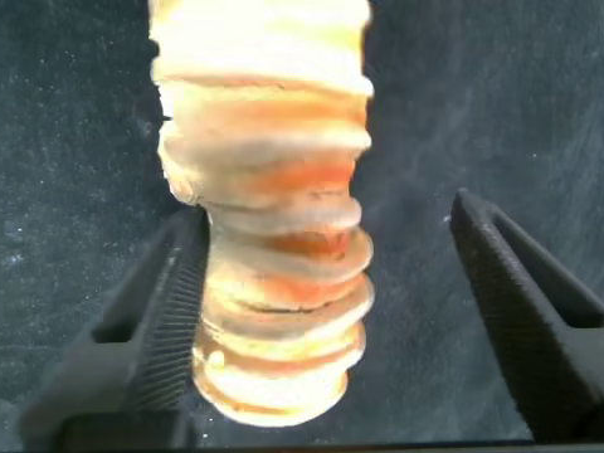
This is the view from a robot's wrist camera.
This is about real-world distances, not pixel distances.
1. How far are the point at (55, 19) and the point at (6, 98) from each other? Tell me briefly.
~2.3 cm
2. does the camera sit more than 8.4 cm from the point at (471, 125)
Yes
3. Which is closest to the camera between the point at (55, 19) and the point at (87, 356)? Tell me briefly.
Looks like the point at (87, 356).
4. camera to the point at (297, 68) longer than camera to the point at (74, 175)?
No
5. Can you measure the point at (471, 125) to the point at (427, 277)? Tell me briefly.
About 7.1 cm.
